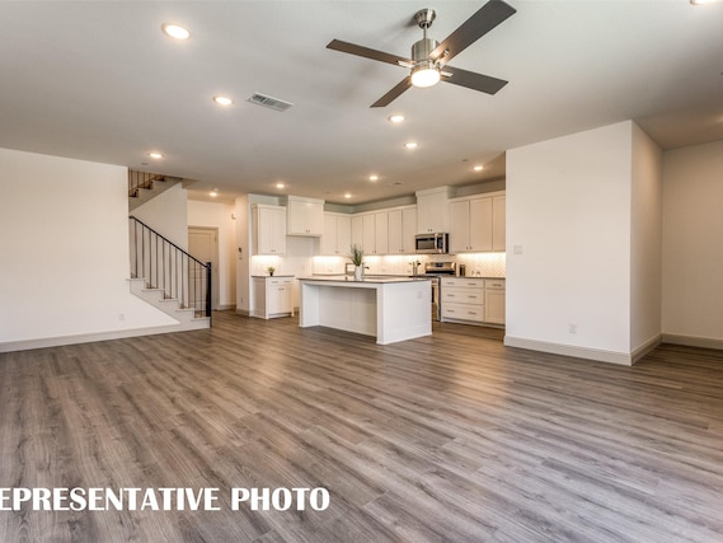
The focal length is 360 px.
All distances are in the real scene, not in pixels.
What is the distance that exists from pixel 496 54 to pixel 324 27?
1.33 m

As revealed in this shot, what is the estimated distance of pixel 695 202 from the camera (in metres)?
5.35

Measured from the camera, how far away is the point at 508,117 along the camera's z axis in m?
4.05

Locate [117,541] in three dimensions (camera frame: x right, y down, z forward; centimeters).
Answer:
(-107, 118, 155)

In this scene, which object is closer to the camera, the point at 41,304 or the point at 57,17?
the point at 57,17

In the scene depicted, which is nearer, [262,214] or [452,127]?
[452,127]

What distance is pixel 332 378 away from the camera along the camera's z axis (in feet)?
12.4

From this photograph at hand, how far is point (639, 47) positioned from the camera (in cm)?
274

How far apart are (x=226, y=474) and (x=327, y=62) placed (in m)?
3.01

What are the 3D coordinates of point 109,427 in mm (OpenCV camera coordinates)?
(-1878, 1165, 2643)

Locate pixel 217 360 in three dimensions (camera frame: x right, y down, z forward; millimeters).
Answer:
(-1833, 1133, 4547)

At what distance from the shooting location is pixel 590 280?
4.59 metres

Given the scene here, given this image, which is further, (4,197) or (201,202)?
(201,202)

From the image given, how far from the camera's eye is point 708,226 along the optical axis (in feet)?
17.3

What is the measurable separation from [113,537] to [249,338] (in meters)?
4.39

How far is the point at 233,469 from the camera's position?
6.92ft

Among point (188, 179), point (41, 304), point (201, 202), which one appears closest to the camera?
point (41, 304)

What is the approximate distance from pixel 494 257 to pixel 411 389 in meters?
4.90

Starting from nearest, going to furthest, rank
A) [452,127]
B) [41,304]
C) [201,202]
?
[452,127] → [41,304] → [201,202]

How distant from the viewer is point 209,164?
19.1ft

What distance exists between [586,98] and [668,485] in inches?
131

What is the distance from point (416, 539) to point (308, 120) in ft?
12.8

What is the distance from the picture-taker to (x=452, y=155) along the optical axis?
5.56m
